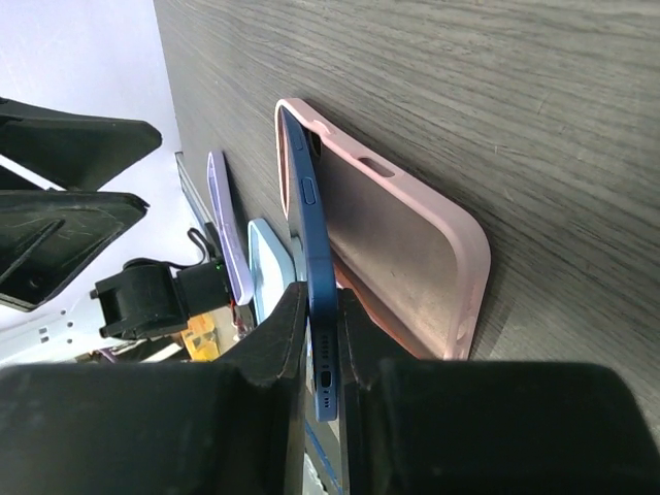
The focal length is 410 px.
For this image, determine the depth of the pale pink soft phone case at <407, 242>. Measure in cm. About 15.0 cm from the camera.
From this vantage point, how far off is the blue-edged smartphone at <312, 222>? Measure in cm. The camera is 12.7 cm from the blue-edged smartphone at <312, 222>.
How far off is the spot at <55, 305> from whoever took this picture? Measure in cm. Its depth is about 45.7 cm.
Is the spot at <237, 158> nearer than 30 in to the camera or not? Yep
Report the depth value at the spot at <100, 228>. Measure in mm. The spot at <100, 228> sits about 192 mm away.
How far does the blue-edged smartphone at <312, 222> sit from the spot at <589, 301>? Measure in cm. 7.8 cm or so.
